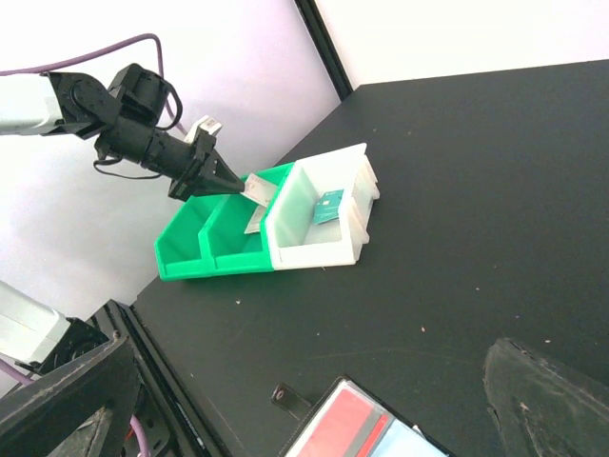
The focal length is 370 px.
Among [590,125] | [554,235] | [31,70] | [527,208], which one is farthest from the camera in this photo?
[31,70]

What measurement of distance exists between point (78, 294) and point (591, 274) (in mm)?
772

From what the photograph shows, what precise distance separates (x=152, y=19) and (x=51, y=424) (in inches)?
29.93

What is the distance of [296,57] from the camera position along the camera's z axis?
86.1 centimetres

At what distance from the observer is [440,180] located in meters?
0.518

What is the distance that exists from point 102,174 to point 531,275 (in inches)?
26.62

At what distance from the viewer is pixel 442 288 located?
0.394 m

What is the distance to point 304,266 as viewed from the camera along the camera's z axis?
0.484 metres

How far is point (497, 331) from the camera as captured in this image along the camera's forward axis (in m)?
0.333

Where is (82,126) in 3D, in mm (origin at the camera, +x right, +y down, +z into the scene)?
(-257, -122, 435)

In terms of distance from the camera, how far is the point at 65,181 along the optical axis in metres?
0.637

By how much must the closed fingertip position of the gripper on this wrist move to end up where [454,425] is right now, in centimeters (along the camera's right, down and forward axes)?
(12.1, 12.4, 20.2)

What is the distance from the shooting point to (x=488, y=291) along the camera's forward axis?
1.196 feet

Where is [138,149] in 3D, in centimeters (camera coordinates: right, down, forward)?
(-21.1, -10.4, 48.3)

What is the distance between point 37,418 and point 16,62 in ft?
2.300

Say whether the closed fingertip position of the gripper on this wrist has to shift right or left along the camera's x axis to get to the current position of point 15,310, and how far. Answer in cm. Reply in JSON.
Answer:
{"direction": "left", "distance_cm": 28.8}

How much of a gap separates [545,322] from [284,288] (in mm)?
305

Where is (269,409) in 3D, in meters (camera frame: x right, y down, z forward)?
(-0.032, 0.189, 0.389)

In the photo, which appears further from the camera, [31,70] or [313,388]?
[31,70]

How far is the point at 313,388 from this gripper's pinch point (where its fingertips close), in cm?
31.5

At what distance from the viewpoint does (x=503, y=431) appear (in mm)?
86

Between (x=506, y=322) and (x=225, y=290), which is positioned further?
(x=225, y=290)

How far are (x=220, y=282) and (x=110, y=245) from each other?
0.857 ft

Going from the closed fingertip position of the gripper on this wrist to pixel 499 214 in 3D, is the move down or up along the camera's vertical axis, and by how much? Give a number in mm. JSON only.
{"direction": "up", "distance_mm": 51}

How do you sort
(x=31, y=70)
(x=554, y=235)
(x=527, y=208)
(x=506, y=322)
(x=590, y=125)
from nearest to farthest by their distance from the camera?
1. (x=506, y=322)
2. (x=554, y=235)
3. (x=527, y=208)
4. (x=590, y=125)
5. (x=31, y=70)

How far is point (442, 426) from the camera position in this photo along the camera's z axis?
301 mm

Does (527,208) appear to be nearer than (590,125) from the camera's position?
Yes
